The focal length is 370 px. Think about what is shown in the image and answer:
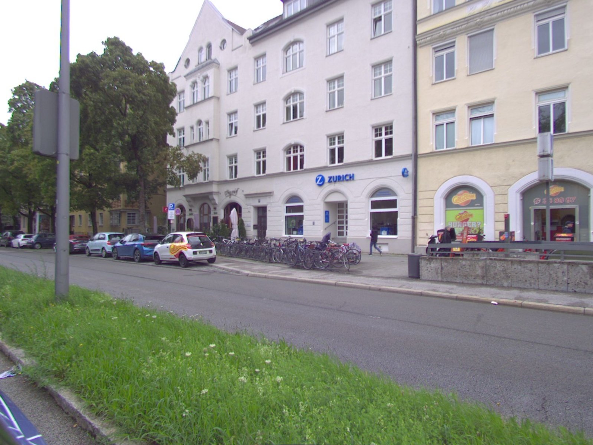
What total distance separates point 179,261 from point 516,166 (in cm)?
1587

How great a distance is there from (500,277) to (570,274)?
148 cm

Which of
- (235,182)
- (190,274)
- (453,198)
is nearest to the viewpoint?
(190,274)

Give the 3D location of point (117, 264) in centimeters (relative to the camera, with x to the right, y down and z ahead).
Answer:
(-946, 215, 1956)

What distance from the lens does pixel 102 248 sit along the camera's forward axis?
901 inches

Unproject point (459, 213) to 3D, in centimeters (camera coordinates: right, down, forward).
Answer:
(814, -45, 1849)

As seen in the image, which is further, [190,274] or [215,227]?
[215,227]

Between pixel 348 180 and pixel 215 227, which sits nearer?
pixel 348 180

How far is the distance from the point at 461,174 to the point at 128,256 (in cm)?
1793

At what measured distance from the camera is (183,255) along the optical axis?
16.8 m

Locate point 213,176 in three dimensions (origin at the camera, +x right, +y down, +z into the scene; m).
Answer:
(-6.94, -3.74, 30.99)

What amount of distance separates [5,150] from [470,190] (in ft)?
137

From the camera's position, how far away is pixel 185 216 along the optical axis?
34.4 metres

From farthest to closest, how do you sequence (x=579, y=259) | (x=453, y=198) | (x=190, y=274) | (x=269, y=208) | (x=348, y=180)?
1. (x=269, y=208)
2. (x=348, y=180)
3. (x=453, y=198)
4. (x=190, y=274)
5. (x=579, y=259)

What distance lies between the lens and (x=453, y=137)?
1881cm

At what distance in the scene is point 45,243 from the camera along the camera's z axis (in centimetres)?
3533

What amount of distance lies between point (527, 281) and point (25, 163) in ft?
131

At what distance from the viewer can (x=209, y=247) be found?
675 inches

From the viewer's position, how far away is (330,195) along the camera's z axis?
2368 cm

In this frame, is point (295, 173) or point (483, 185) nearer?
point (483, 185)

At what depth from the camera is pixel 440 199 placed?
18885 millimetres

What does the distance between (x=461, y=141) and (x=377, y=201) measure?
7.16m

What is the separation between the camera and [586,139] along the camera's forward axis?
1506 cm
